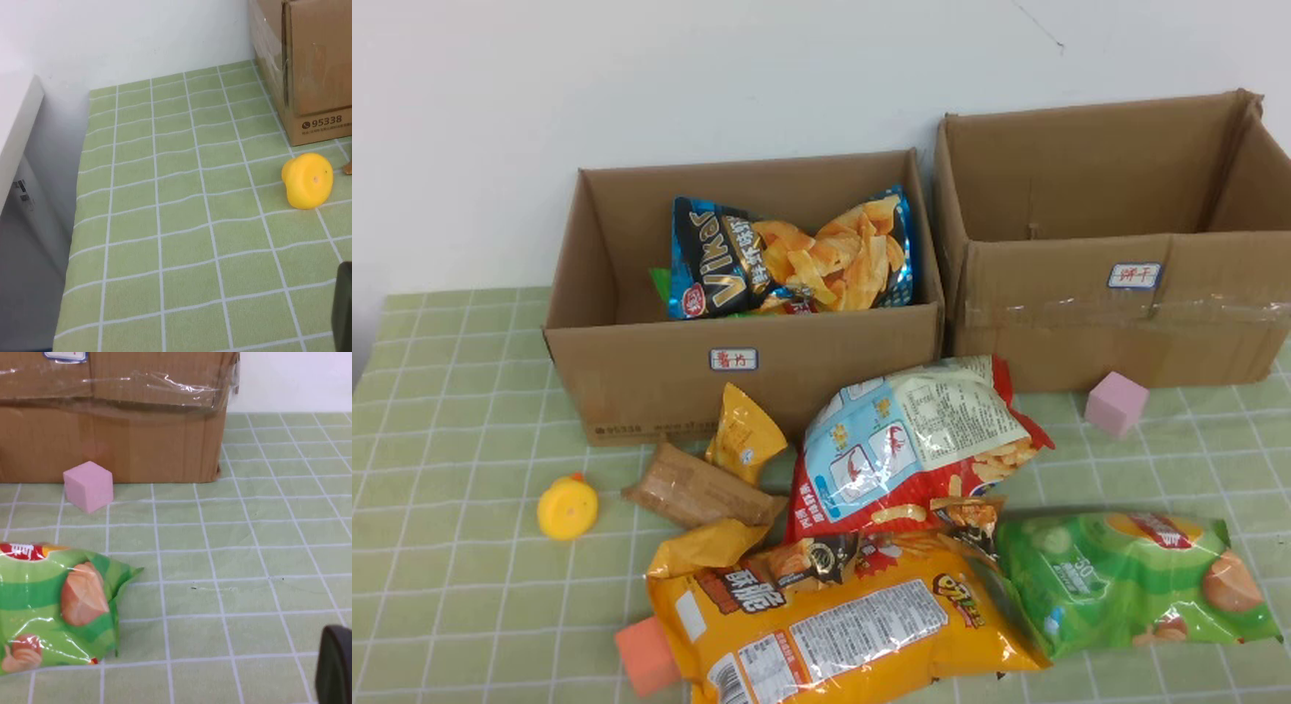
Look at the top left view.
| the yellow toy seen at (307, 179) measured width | 4.4cm |
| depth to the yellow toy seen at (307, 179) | 38.2cm |
